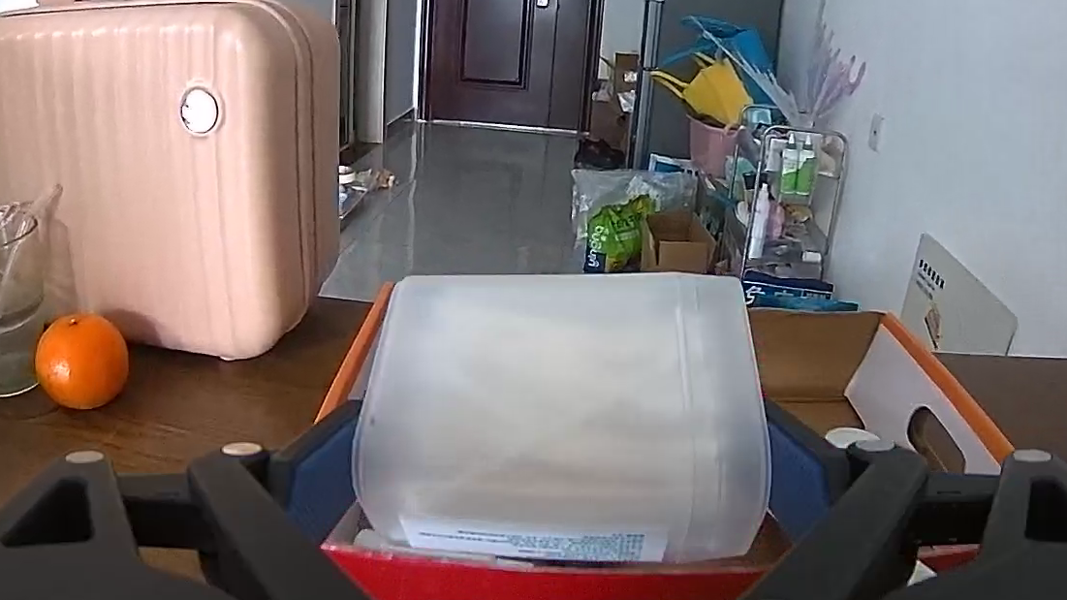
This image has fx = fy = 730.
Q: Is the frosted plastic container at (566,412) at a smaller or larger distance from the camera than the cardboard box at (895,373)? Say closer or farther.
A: Closer.
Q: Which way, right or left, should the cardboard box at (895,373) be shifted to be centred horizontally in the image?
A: Left.
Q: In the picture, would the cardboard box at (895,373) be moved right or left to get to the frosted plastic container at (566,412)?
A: Left.
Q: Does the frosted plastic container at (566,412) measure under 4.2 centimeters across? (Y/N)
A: N.
